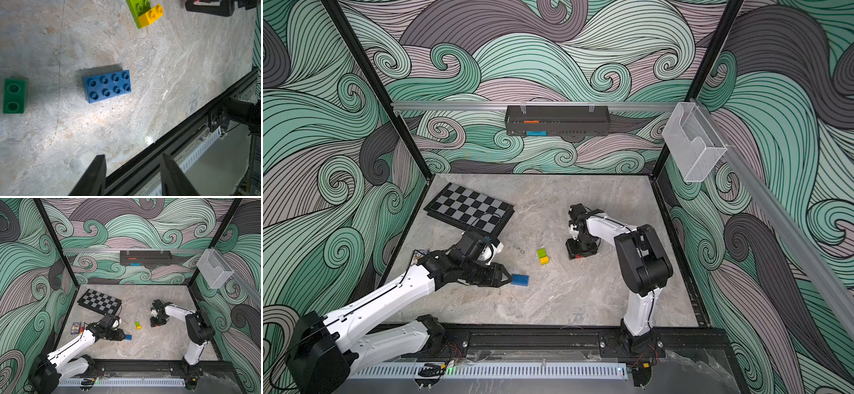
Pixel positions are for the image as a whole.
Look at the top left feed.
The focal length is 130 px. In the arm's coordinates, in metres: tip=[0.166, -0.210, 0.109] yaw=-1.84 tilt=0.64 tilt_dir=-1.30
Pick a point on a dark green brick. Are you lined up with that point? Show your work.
Dark green brick: at (13, 96)
Going straight down, the gripper lands at: (94, 116)
Error right in the picture ≈ -0.079 m
Error up in the picture ≈ 0.041 m
Picture right, in the arm's axes = (cos(yaw), sin(yaw)) = (cos(-1.84), sin(-1.84)) = (-0.266, -0.964)
Picture up, in the arm's axes = (-sin(yaw), cos(yaw)) = (0.964, -0.266)
Move = error right · picture right + error up · picture up = -0.079 · (-0.266, -0.964) + 0.041 · (0.964, -0.266) = (0.061, 0.065) m
Goal = tip + move = (0.166, -0.210) + (0.061, 0.065) = (0.227, -0.145) m
Distance to move = √(0.061² + 0.065²) = 0.089 m
Lined up (within 0.02 m)? 0.089 ≥ 0.02, so no
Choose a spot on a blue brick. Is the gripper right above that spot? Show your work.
Blue brick: at (107, 86)
Going straight down, the gripper lands at: (94, 116)
Error right in the picture ≈ 0.013 m
Error up in the picture ≈ 0.042 m
Picture right, in the arm's axes = (cos(yaw), sin(yaw)) = (cos(-1.84), sin(-1.84)) = (-0.266, -0.964)
Picture up, in the arm's axes = (-sin(yaw), cos(yaw)) = (0.964, -0.266)
Move = error right · picture right + error up · picture up = 0.013 · (-0.266, -0.964) + 0.042 · (0.964, -0.266) = (0.037, -0.024) m
Goal = tip + move = (0.166, -0.210) + (0.037, -0.024) = (0.203, -0.234) m
Distance to move = √(0.037² + (-0.024)²) = 0.044 m
Lined up (within 0.02 m)? 0.044 ≥ 0.02, so no
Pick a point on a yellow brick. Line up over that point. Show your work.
Yellow brick: at (151, 15)
Going straight down, the gripper lands at: (94, 116)
Error right in the picture ≈ 0.077 m
Error up in the picture ≈ 0.133 m
Picture right, in the arm's axes = (cos(yaw), sin(yaw)) = (cos(-1.84), sin(-1.84)) = (-0.266, -0.964)
Picture up, in the arm's axes = (-sin(yaw), cos(yaw)) = (0.964, -0.266)
Move = error right · picture right + error up · picture up = 0.077 · (-0.266, -0.964) + 0.133 · (0.964, -0.266) = (0.108, -0.110) m
Goal = tip + move = (0.166, -0.210) + (0.108, -0.110) = (0.274, -0.320) m
Distance to move = √(0.108² + (-0.110)²) = 0.154 m
Lined up before the move (within 0.02 m)? 0.154 ≥ 0.02, so no
